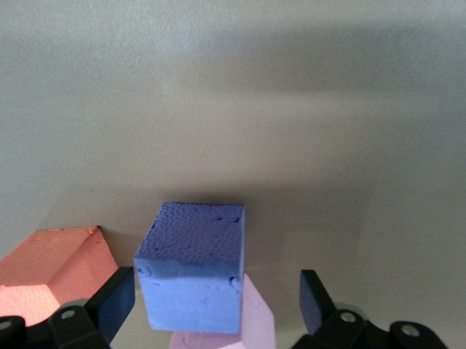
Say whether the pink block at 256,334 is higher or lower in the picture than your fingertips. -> In the picture, the pink block at 256,334 appears lower than the fingertips.
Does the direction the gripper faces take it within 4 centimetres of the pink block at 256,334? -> No.
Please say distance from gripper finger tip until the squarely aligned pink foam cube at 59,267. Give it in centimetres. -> It measures 10.8 centimetres.
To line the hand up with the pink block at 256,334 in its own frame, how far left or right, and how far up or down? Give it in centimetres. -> It's 2.6 centimetres to the right and 5.7 centimetres down.
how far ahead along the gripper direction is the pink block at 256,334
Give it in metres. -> Approx. 0.037 metres.
